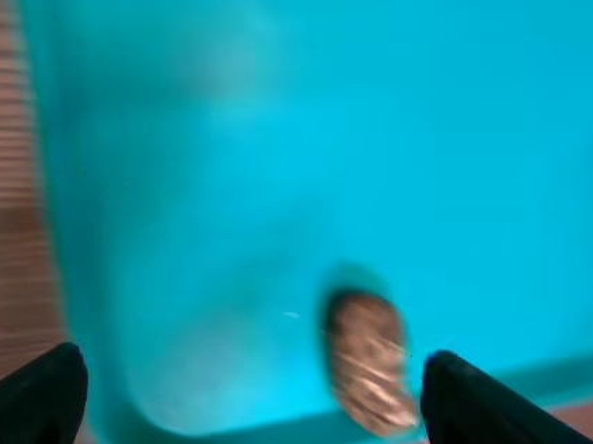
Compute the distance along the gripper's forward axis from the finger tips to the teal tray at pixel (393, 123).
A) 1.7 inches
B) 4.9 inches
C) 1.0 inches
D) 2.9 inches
B)
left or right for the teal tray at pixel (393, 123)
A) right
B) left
A)
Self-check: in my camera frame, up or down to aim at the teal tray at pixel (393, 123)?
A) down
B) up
B)
